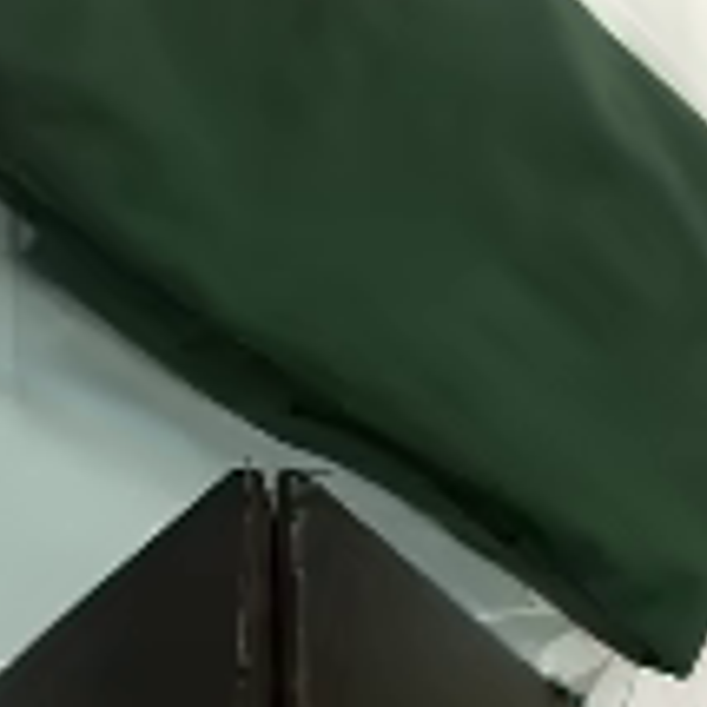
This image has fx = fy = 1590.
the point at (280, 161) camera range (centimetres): 42.2
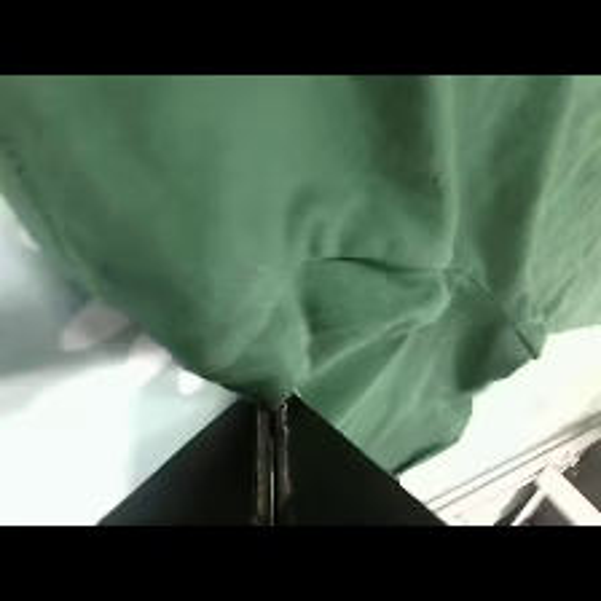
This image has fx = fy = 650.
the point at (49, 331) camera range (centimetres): 13.6
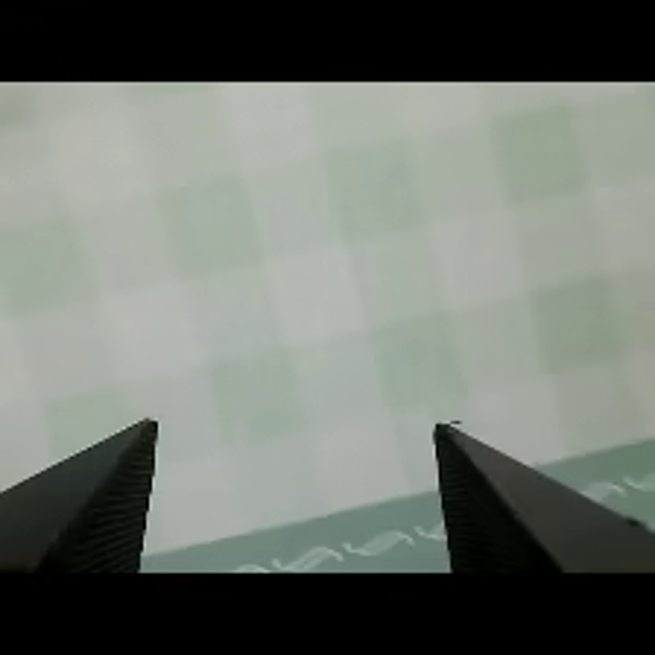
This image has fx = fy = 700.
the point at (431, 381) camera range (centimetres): 33.4
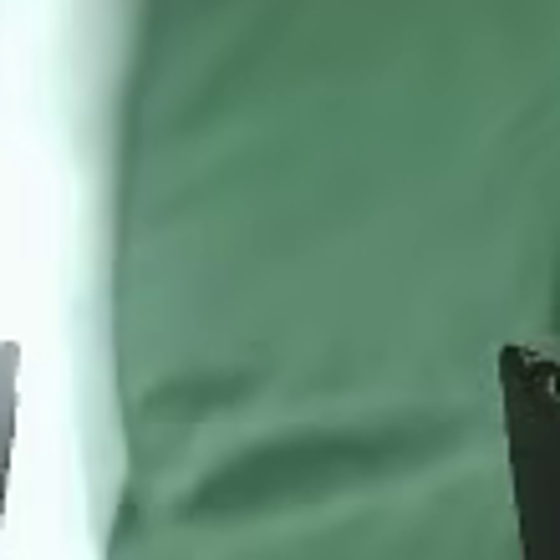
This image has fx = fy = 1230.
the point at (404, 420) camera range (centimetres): 33.0
